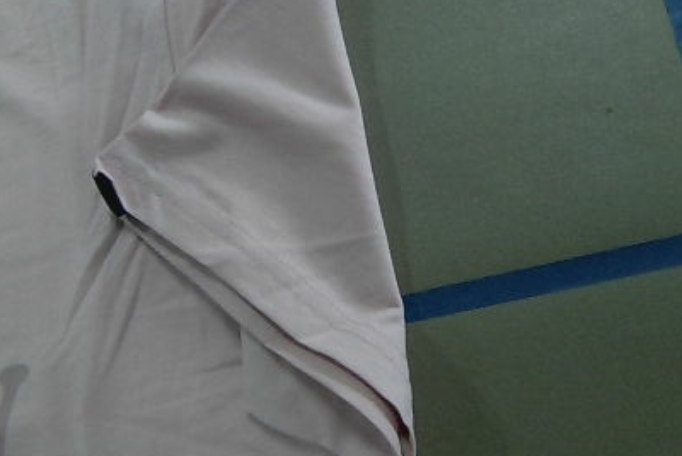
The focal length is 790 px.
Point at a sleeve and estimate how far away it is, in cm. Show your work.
Position in the image: (244, 180)
Edge pixels: (104, 194), (365, 142)
Apparent span = √((365 - 104)² + (194 - 142)²) = 266 px
Real span ≈ 10.0 cm
Depth = focal length · real span / apparent span = 790 · 10.0 / 266 = 29.7 cm
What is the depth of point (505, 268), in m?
0.28
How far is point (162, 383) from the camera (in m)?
0.29
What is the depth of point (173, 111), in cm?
30.6
